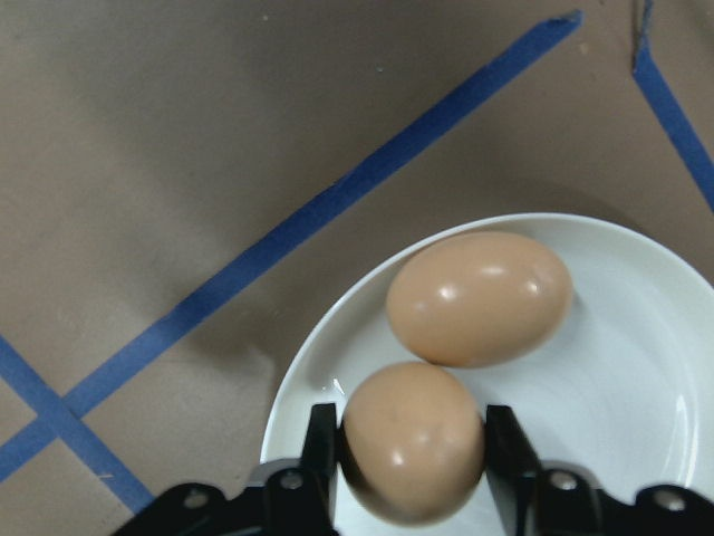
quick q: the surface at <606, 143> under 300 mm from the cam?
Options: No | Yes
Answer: Yes
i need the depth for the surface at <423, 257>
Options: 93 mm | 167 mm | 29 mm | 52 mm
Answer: 167 mm
